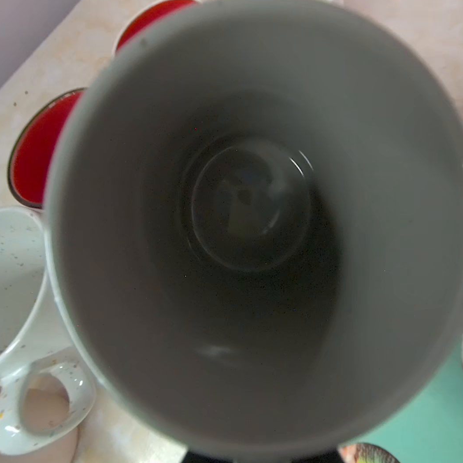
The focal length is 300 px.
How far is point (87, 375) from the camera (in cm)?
18.8
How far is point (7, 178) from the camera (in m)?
0.205
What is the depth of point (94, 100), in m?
0.056
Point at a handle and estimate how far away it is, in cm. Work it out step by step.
Pixel: (13, 439)
Edges: (17, 370), (57, 438)
Size in the image = sqrt((57 - 17)^2 + (438 - 370)^2) = 79 px
Real size: about 3.9 cm
Depth = focal length * real size / size in the image = 300 * 3.9 / 79 = 14.8 cm
